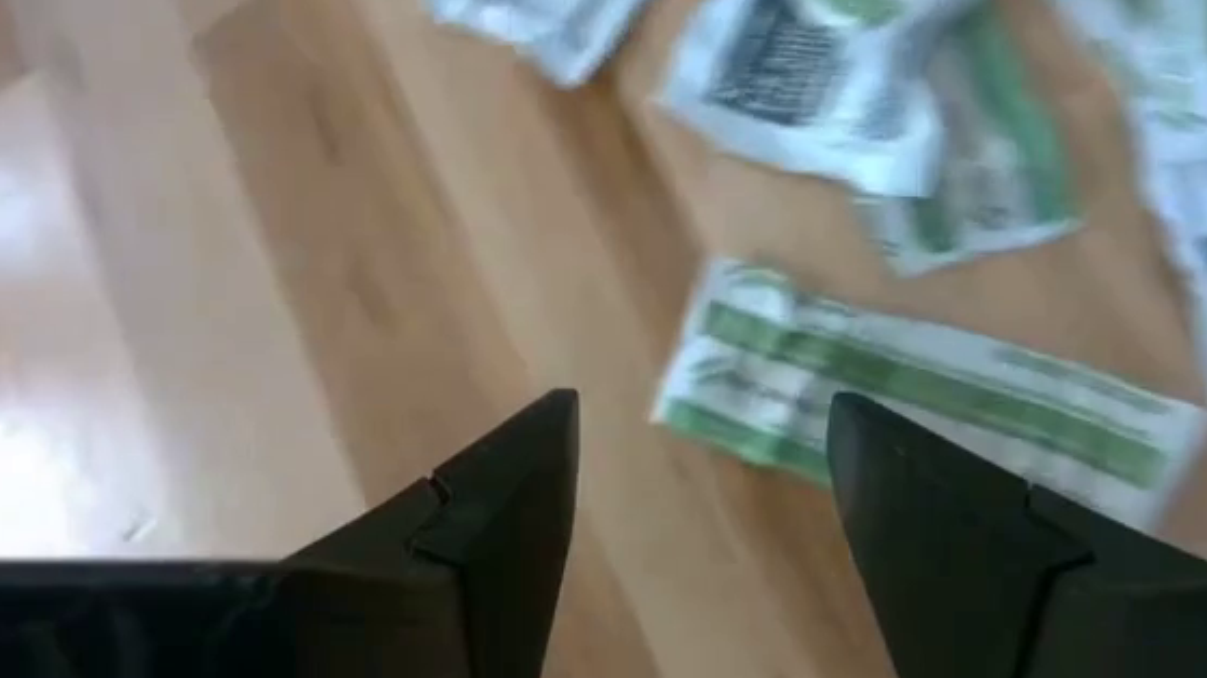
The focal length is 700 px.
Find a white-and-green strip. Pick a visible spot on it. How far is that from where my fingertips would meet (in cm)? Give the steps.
Where the fingertips would meet: pixel (710, 436), depth ≈ 11.0 cm
White-and-green strip: pixel (923, 378), depth ≈ 12.3 cm
Ahead = object depth - fingertip depth = 12.3 - 11.0 = 1.3 cm
Right of the fingertips ≈ 3.9 cm
Down from the fingertips ≈ -0.8 cm
Total distance = √(ahead² + right² + down²) = √(1.3² + 3.9² + (-0.8)²) = 4.2 cm
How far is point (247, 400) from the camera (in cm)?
15.1
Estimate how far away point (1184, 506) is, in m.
0.112
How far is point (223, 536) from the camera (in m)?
0.149
